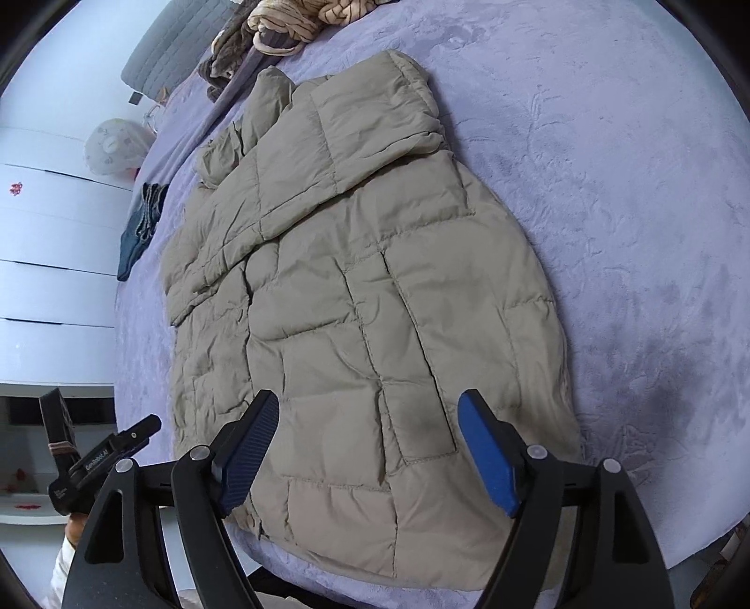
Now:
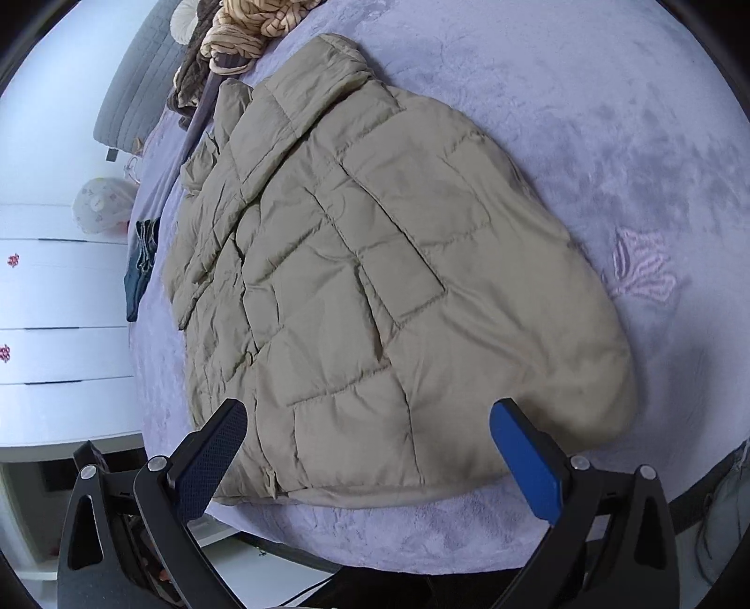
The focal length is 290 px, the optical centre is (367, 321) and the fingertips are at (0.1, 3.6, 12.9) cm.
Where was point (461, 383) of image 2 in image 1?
[445, 528]
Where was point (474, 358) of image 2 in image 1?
[461, 514]
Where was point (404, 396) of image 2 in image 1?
[395, 518]
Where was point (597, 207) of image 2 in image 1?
[617, 402]
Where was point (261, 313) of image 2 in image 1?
[265, 374]
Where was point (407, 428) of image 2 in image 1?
[392, 540]
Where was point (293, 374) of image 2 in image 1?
[293, 450]
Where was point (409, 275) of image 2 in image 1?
[428, 424]
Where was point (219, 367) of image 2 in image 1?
[210, 394]
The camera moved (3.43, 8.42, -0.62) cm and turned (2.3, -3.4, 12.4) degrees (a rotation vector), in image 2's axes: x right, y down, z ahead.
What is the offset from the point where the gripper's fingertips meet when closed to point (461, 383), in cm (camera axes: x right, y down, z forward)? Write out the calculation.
Same point in image 1: (445, 528)
Lens distortion: too large to triangulate
Estimated depth ~ 13.4 cm
Right of the camera ~ 4.6 cm
Down from the camera ~ 3.1 cm
From the fingertips = (right, down, depth) - fingertips = (4.6, 3.1, 13.4) - (0.1, 3.6, 12.9) = (4.5, -0.5, 0.5) cm
Would closing now pinch that exact spot? maybe
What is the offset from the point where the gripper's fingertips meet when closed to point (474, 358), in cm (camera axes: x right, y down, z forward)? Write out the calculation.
Same point in image 1: (461, 514)
Lens distortion: too large to triangulate
Estimated depth ~ 13.2 cm
Right of the camera ~ 5.2 cm
Down from the camera ~ 1.8 cm
From the fingertips = (right, down, depth) - fingertips = (5.2, 1.8, 13.2) - (0.1, 3.6, 12.9) = (5.1, -1.8, 0.3) cm
Would closing now pinch that exact spot? no
